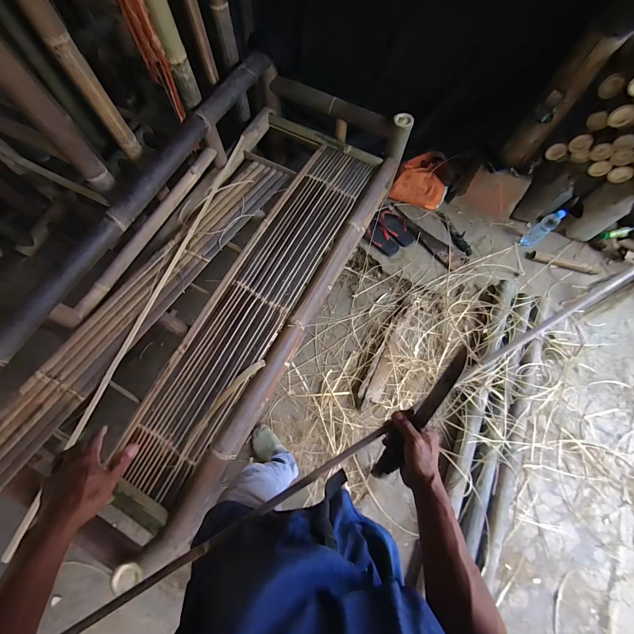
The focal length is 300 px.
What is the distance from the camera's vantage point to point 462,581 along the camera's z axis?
37.2cm

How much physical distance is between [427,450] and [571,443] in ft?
3.456

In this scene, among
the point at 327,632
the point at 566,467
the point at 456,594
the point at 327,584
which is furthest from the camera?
the point at 566,467

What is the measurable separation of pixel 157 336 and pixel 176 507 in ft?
2.307

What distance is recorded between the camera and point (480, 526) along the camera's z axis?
39.94 inches

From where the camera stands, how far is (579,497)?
3.576 feet

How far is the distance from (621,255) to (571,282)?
0.934 feet

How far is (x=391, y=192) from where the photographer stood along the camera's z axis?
1493mm

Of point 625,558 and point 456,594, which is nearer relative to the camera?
point 456,594

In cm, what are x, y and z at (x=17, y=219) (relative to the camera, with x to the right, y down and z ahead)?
(-142.2, -46.5, 143.4)

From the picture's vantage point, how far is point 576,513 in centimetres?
107.1

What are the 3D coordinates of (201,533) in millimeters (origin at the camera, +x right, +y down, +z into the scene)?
(-203, 380, 528)

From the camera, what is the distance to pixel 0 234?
1303mm

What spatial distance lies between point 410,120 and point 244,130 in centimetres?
65.8

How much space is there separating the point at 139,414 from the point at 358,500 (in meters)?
0.839

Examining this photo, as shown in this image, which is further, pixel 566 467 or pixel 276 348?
pixel 566 467

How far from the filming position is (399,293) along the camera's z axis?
1.407m

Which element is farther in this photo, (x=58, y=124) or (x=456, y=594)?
(x=58, y=124)

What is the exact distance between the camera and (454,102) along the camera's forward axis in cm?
136.1

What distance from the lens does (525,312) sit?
4.187 feet

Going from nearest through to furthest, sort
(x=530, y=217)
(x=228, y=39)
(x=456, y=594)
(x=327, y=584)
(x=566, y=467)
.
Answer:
1. (x=327, y=584)
2. (x=456, y=594)
3. (x=228, y=39)
4. (x=566, y=467)
5. (x=530, y=217)

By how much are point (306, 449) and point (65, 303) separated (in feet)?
3.169

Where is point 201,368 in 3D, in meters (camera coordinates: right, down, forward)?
(-0.384, 0.171, 1.005)
